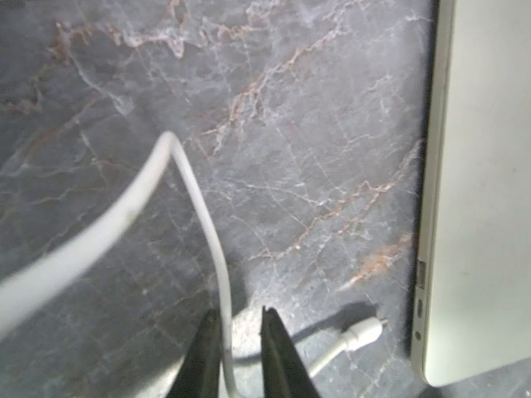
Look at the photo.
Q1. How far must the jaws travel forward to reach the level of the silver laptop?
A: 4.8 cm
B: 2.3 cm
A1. A: 4.8 cm

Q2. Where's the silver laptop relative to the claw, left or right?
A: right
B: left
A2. A: right

